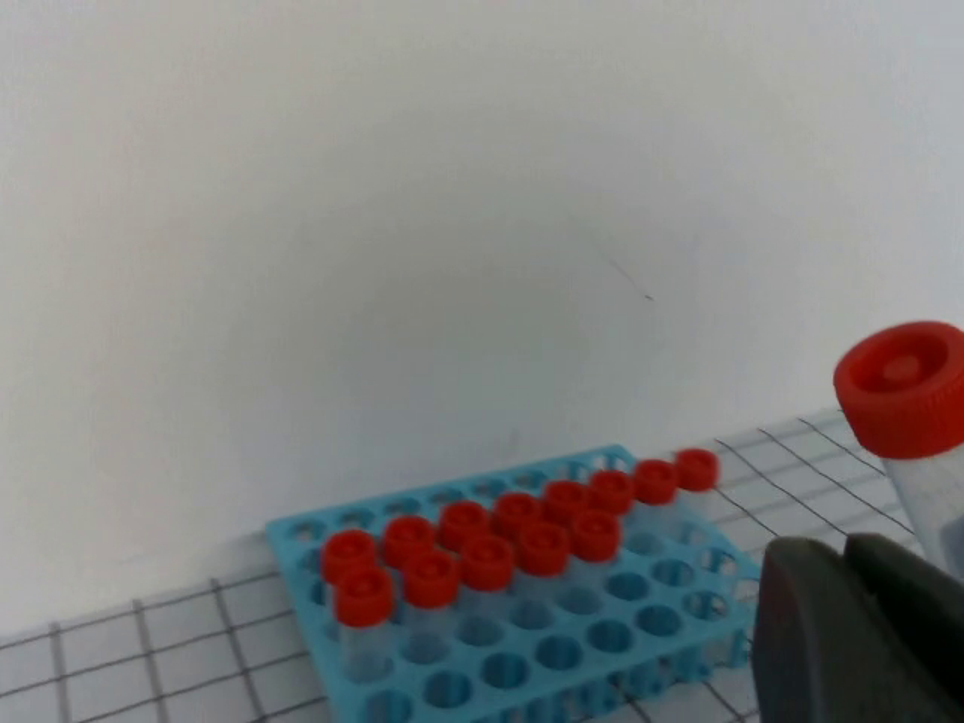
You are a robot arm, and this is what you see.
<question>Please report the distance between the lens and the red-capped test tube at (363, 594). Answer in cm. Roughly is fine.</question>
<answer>Depth: 46 centimetres.</answer>
